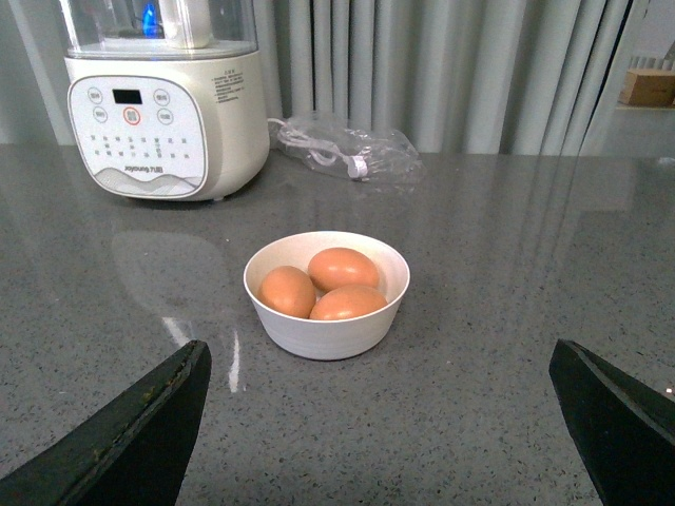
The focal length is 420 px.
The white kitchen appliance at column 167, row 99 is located 41.0 cm from the end effector's fingertips.
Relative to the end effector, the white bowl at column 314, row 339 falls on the left.
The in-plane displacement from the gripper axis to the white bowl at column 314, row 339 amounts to 2.3 cm to the left and 10.8 cm down.
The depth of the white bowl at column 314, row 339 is 26.6 cm.
